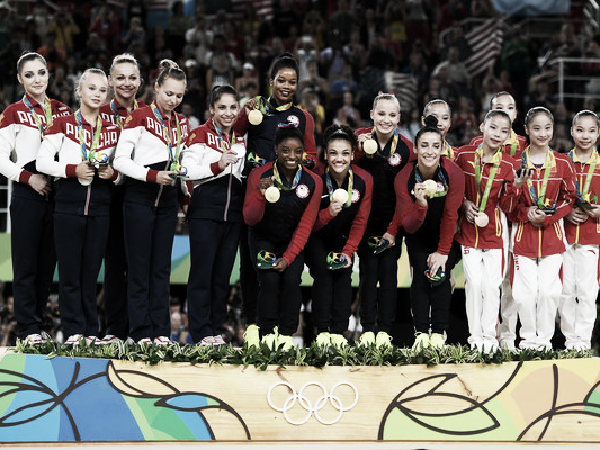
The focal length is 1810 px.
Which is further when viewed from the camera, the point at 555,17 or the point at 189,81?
the point at 555,17

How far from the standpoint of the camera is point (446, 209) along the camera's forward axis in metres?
13.2

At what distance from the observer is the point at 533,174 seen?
14151mm

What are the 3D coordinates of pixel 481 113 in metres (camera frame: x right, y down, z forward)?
(2.78, -1.72, 27.68)

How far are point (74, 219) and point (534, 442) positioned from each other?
11.7 ft

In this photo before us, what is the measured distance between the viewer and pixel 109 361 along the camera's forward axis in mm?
11761

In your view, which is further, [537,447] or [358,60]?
[358,60]

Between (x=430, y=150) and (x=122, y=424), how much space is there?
10.3ft

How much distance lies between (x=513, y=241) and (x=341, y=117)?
11.0 meters

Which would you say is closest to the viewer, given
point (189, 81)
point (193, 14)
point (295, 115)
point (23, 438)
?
point (23, 438)

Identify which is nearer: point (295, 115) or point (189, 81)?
point (295, 115)

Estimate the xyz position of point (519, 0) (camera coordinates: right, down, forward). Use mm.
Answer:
(3612, -3696, 29693)

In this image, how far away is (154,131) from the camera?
42.7 feet

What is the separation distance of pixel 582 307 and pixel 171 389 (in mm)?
4545

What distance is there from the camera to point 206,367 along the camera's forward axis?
11.8m

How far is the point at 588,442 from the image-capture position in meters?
11.9

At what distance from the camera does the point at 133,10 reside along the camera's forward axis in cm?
3051

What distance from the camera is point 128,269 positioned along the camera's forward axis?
1303 centimetres

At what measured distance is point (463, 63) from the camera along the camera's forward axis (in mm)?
30211

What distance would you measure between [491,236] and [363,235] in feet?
3.44

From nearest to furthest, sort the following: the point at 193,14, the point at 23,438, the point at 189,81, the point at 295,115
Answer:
1. the point at 23,438
2. the point at 295,115
3. the point at 189,81
4. the point at 193,14

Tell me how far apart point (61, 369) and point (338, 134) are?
281cm

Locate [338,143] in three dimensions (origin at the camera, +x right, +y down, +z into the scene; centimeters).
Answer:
(28, -59, 1301)
